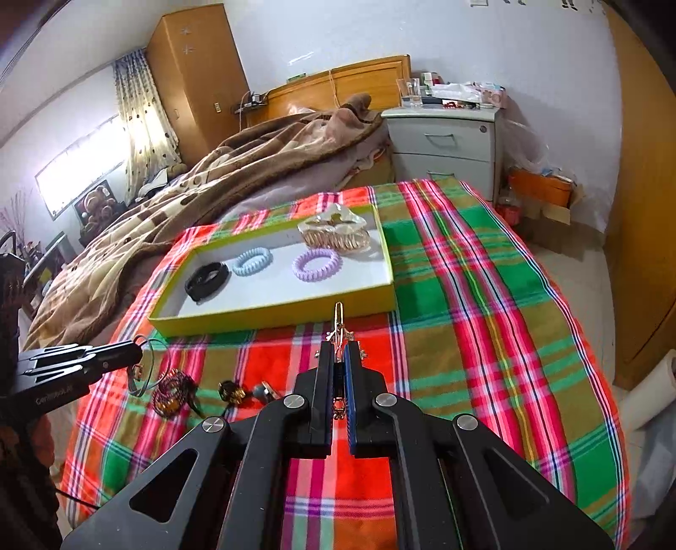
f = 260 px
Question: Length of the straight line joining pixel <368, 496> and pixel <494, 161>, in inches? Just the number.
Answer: 35.5

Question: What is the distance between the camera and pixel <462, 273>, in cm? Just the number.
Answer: 23.4

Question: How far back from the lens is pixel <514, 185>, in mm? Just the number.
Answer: 808

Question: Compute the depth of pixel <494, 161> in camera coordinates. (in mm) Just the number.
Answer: 662

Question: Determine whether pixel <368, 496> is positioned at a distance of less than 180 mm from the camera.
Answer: Yes

